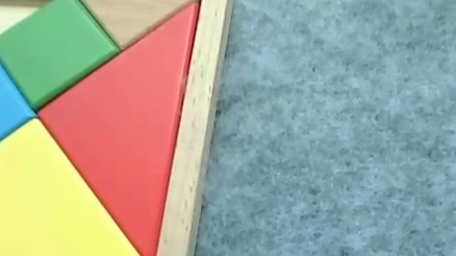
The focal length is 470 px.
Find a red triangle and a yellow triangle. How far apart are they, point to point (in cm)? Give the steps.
Red triangle: pixel (114, 121), depth ≈ 15.6 cm
Yellow triangle: pixel (24, 207), depth ≈ 14.8 cm
Offset in the image plane ≈ 3.8 cm
Depth offset = 15.6 − 14.8 = 0.8 cm
Straight-line distance = √(offset in the image plane² + depth offset²) = √(3.8² + 0.8²) = 3.9 cm
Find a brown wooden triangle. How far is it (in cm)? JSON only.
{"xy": [129, 16], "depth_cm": 16.8}
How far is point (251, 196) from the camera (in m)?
0.16
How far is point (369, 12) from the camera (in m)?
0.18
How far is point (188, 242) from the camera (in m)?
0.15
